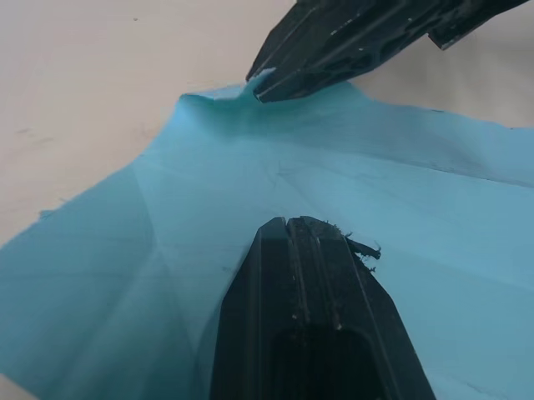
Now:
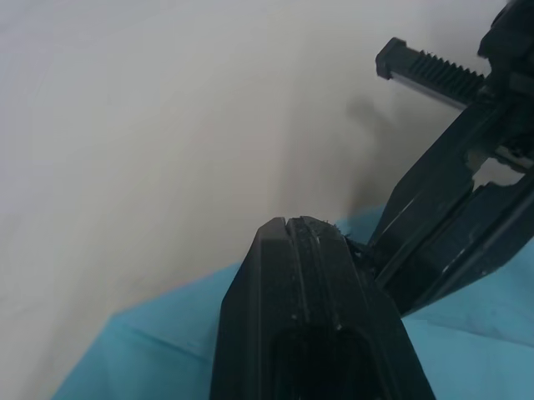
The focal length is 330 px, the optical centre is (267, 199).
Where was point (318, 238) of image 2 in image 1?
on the gripper
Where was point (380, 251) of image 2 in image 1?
moved
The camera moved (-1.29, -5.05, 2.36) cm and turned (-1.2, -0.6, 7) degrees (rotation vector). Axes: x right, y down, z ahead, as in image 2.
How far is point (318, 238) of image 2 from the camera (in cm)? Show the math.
Same point in image 1: it moves with the camera, so can't triangulate
Depth by eye ≈ 7.2 cm
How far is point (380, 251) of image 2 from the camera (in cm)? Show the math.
Same point in image 1: it moved, so can't triangulate
Depth by eye ≈ 8.3 cm
